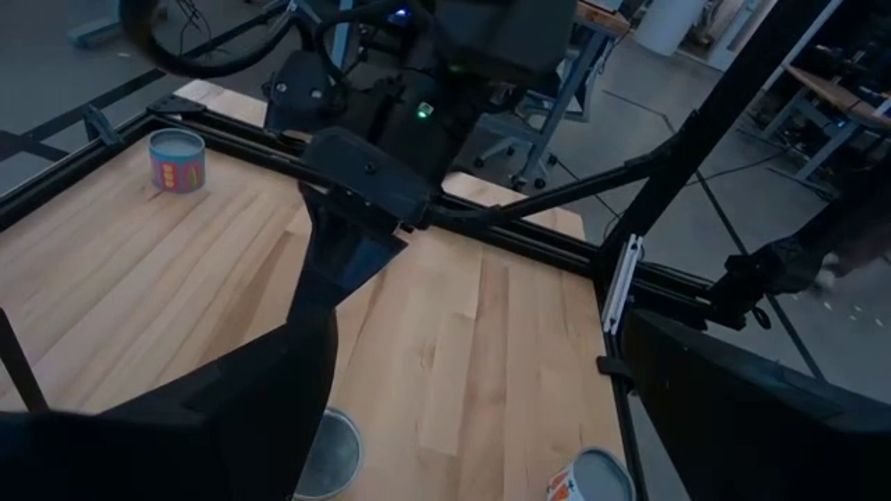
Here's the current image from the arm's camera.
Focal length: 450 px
How far left or right should I steer the arm to line up with the can at 595,479? Answer: 12.9 cm to the right
What's the approach distance from the fingertips to the can at 595,479? Answer: 23.4 cm
vertical offset of the can at 595,479 from the tool axis in the tool frame? Answer: 29.4 cm down
